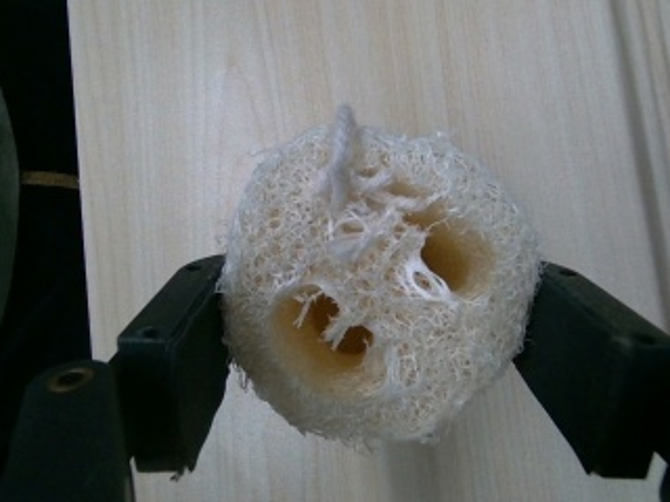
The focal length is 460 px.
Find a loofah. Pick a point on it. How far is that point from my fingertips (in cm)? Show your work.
Where the fingertips would meet: at (363, 277), depth ≈ 11.2 cm
Loofah: at (380, 279), depth ≈ 7.1 cm
Forward = object depth − fingertip depth = 7.1 − 11.2 = -4.1 cm
Right of the fingertips ≈ -0.1 cm
Down from the fingertips ≈ -0.2 cm
Straight-line distance = √(forward² + right² + down²) = √((-4.1)² + (-0.1)² + (-0.2)²) = 4.1 cm
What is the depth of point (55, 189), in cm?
30.3
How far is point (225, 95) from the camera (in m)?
0.178
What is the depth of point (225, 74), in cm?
17.8
